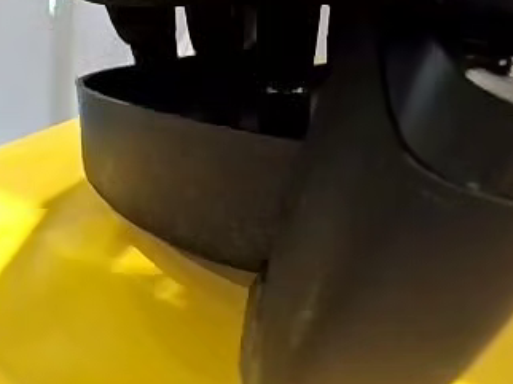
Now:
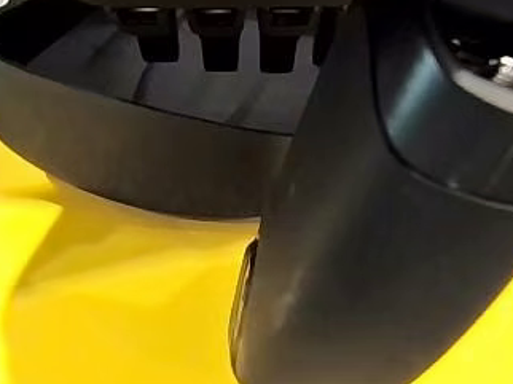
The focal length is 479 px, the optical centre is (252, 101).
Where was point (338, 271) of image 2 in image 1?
on the gripper
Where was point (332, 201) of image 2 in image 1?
on the gripper
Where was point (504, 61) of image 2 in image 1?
on the gripper
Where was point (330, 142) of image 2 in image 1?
on the gripper
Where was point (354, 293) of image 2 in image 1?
on the gripper
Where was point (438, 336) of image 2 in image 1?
on the gripper
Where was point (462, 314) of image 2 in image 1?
on the gripper
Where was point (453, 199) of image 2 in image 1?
on the gripper
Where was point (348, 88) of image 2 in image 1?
on the gripper
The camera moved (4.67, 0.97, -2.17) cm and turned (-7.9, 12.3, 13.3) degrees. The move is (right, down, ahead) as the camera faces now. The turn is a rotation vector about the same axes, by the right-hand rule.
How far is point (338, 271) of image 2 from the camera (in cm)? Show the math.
Match in image 1: it moves with the camera, so can't triangulate
Depth ≈ 6.5 cm
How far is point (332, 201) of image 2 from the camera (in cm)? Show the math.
Match in image 1: it moves with the camera, so can't triangulate
Depth ≈ 6.3 cm
